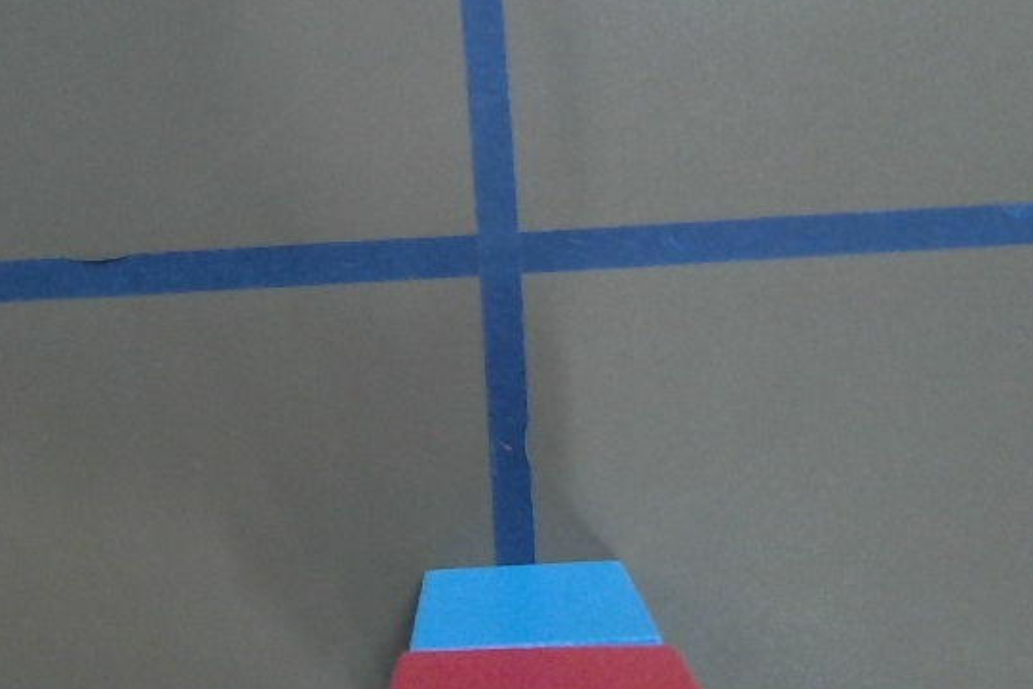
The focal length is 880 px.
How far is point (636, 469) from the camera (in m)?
0.218
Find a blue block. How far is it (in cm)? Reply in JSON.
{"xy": [592, 602], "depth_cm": 19.0}
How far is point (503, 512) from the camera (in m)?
0.219
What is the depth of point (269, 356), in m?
0.218
